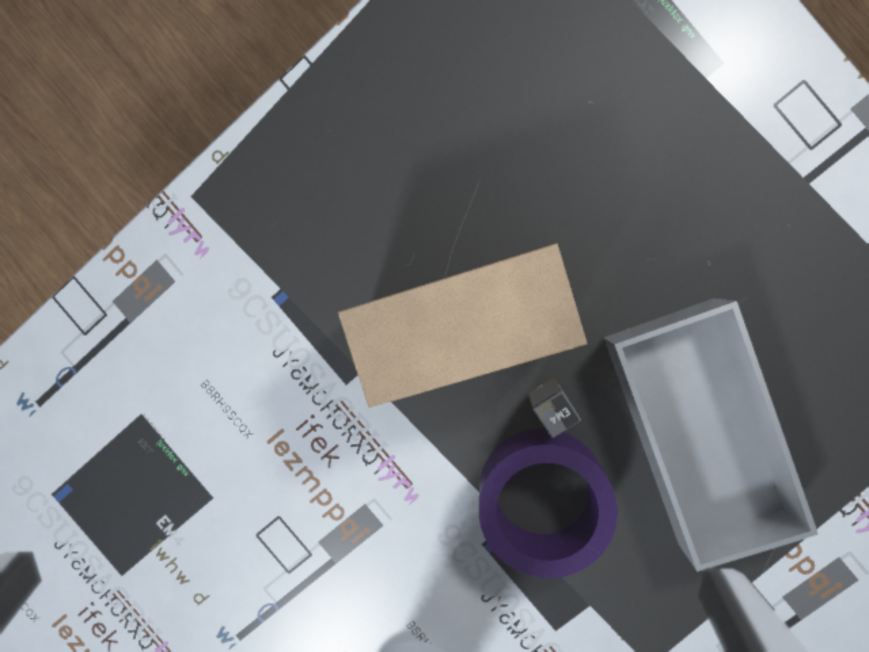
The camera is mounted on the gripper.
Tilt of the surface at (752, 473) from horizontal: 0 degrees
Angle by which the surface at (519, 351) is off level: 0 degrees
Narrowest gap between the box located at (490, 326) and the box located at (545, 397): 4 cm
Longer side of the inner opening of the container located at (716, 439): 17 cm
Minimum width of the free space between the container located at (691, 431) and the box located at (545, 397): 4 cm
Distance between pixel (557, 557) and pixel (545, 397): 12 cm
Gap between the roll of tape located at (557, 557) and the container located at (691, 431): 4 cm
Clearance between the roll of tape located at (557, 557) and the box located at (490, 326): 7 cm
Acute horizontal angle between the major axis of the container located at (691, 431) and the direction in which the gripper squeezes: 68 degrees
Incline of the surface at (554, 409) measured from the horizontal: 0 degrees
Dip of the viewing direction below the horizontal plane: 83 degrees
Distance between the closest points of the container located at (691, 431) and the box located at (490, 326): 3 cm
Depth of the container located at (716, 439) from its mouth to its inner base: 4 cm
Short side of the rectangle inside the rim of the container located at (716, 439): 8 cm
